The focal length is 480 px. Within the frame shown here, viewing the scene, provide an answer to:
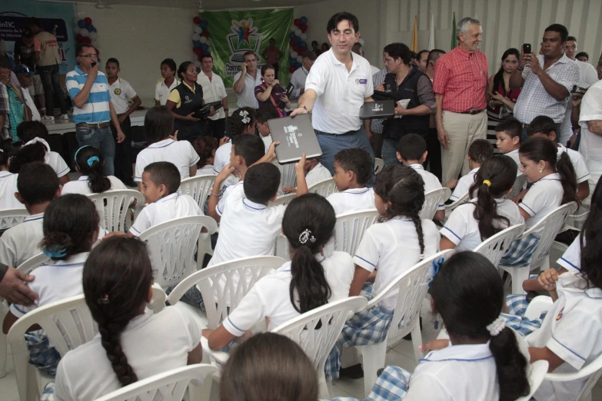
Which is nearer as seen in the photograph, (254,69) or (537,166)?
(537,166)

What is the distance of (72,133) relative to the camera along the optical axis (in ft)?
20.9

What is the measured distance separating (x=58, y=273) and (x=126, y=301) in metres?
0.58

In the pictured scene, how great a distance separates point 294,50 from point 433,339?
9.81 m

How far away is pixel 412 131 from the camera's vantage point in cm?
428

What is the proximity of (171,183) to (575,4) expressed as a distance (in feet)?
19.5

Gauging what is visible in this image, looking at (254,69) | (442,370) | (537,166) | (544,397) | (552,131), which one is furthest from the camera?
(254,69)

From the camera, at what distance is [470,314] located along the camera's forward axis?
3.74 feet

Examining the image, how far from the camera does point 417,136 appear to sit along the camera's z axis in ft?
9.83

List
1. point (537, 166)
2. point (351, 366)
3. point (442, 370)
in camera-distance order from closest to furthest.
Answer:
point (442, 370)
point (351, 366)
point (537, 166)

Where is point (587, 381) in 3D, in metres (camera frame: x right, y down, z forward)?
(0.79, 0.50, 1.32)

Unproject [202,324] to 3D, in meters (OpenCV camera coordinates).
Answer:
(-0.41, 0.51, 1.98)

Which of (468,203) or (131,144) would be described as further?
(131,144)

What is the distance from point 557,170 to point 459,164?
168 centimetres

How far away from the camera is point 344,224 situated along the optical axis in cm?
230

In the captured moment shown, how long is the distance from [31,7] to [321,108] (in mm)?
7671

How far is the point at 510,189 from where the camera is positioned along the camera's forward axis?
7.48 feet

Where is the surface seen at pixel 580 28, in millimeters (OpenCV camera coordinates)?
(3571, -2199, 6105)

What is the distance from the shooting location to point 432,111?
173 inches

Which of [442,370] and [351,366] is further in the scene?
[351,366]

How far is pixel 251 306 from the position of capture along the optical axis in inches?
58.9

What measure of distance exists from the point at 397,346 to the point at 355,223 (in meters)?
0.64

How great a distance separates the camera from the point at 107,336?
3.80 feet
